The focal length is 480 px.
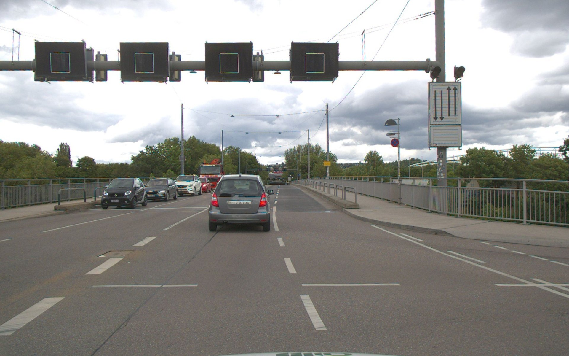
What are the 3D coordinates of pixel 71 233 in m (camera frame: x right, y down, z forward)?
(-6.27, 1.58, 13.77)

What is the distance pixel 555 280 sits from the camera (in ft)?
25.3

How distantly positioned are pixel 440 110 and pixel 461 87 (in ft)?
3.79

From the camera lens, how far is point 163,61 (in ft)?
59.2

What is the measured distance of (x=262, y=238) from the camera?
40.3ft

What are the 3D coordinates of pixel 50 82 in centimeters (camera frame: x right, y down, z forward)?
(-940, -347, 1887)

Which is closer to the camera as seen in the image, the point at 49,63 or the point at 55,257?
the point at 55,257

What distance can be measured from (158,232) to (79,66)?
26.9 feet

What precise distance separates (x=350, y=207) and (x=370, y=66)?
6.45 metres

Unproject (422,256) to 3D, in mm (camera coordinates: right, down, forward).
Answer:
(2731, 1600, 9835)

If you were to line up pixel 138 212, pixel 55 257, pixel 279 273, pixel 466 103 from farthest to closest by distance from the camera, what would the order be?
pixel 138 212, pixel 466 103, pixel 55 257, pixel 279 273

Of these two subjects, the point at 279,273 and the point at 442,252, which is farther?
the point at 442,252

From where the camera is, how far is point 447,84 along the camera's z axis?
1834 cm

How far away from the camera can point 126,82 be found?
1889 cm

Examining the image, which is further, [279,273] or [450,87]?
[450,87]

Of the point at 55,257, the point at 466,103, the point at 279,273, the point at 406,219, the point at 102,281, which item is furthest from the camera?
the point at 466,103

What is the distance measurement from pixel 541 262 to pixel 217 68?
1277 centimetres

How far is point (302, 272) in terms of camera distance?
26.5ft

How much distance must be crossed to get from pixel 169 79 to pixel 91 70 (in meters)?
2.96

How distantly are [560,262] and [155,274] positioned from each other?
25.5 ft

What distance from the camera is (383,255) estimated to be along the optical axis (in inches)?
389

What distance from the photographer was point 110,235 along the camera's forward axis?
12.8m

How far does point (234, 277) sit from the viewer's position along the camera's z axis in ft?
25.2
